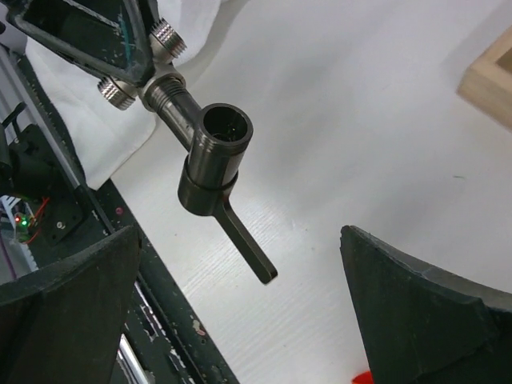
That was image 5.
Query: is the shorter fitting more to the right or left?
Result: left
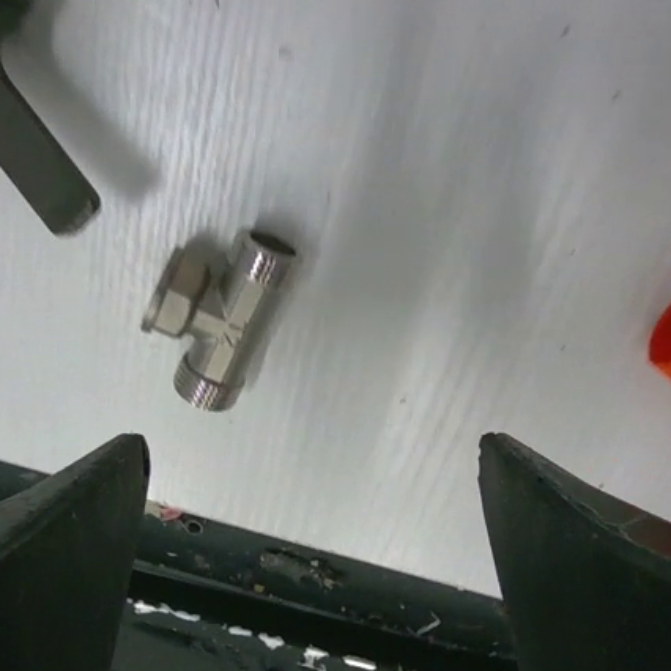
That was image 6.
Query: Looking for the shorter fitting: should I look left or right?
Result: left
